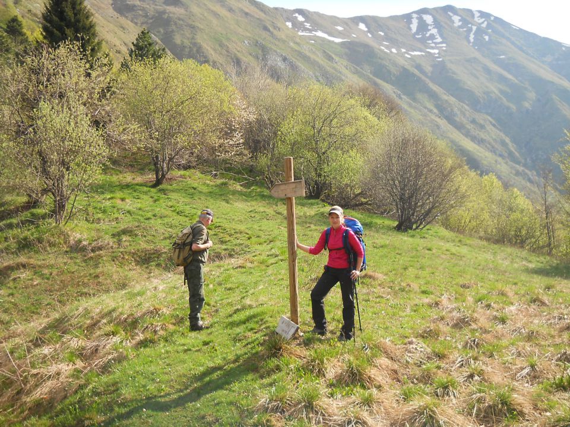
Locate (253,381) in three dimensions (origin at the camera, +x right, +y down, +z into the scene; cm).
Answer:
(-61, 331, 681)

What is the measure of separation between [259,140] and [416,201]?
23.8 metres

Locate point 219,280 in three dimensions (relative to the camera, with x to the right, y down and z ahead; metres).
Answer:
(-2.70, 2.80, 14.34)

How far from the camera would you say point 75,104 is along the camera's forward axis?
20.1 m

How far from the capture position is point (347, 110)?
126ft

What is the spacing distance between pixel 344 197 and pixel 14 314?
32.2 metres

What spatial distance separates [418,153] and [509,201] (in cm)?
3436

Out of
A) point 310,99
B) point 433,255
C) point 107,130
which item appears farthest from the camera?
point 310,99

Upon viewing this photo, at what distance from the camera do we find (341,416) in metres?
5.58

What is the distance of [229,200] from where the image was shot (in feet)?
103

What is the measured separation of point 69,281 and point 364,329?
14.3 metres

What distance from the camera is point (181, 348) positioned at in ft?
29.5

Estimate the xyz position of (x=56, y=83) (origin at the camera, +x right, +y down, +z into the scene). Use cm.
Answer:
(-1470, -837, 2219)

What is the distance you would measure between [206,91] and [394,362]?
30953mm

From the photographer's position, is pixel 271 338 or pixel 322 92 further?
pixel 322 92

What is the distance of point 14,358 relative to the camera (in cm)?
1030

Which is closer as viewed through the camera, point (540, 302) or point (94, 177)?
point (540, 302)

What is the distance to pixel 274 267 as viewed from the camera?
51.5 ft

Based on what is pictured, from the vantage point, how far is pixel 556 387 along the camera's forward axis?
5.88 metres

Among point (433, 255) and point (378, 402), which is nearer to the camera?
point (378, 402)

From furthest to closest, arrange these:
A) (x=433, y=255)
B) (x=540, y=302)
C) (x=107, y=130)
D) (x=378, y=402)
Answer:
1. (x=107, y=130)
2. (x=433, y=255)
3. (x=540, y=302)
4. (x=378, y=402)

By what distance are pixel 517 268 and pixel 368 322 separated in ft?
55.5

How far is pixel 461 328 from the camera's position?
930cm
